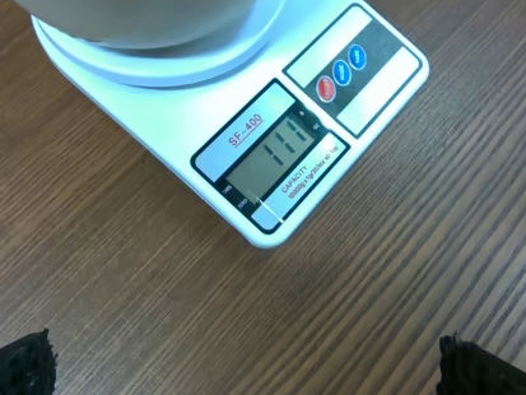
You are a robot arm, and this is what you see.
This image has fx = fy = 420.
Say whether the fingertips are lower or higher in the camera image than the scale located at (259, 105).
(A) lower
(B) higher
(A) lower
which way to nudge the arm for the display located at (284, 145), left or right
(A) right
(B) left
(A) right
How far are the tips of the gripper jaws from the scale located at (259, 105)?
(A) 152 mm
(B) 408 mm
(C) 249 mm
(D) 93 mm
(A) 152 mm
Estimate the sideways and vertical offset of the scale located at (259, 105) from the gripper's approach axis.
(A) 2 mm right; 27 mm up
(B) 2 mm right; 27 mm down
(A) 2 mm right; 27 mm up
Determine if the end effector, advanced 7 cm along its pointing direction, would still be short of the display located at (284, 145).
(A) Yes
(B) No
(A) Yes
